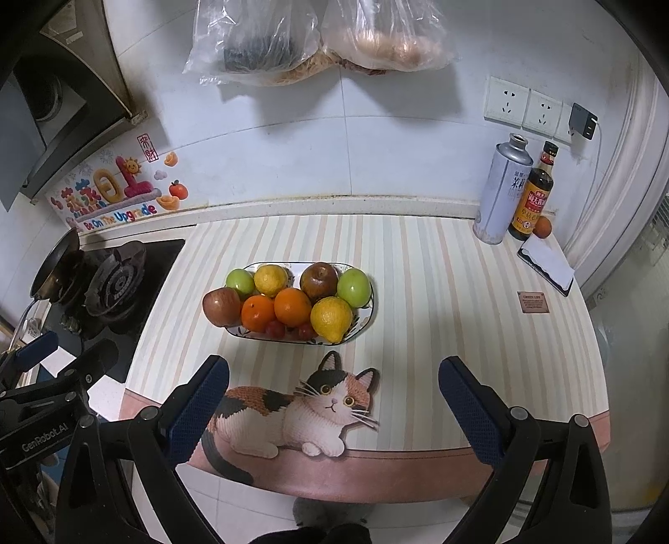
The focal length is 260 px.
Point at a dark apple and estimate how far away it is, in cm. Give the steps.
Pixel: (319, 280)
Endpoints: (300, 289), (338, 274)
Apparent span = √((338 − 300)² + (289 − 274)²) = 41 px
Real span ≈ 6.5 cm
Distance from the camera = focal length × real span / apparent span = 260 × 6.5 / 41 = 41.2 cm
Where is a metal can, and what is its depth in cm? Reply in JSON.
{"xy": [504, 194], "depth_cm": 38.9}
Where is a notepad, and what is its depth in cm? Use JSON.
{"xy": [546, 260], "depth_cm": 43.3}
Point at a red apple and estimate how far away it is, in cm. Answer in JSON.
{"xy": [221, 306], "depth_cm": 37.1}
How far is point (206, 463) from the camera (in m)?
0.300
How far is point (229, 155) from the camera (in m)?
0.481
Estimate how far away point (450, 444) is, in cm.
29.0
